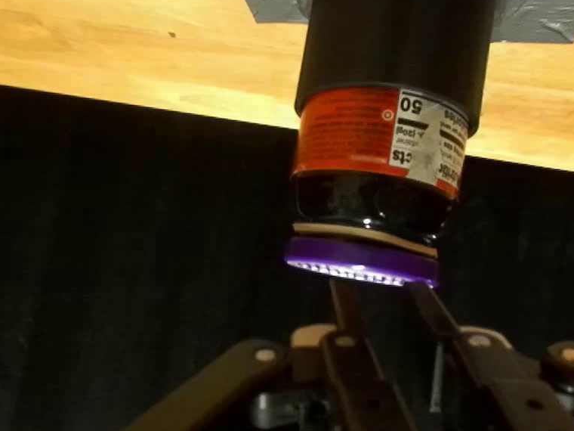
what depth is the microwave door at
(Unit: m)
no microwave door in this image
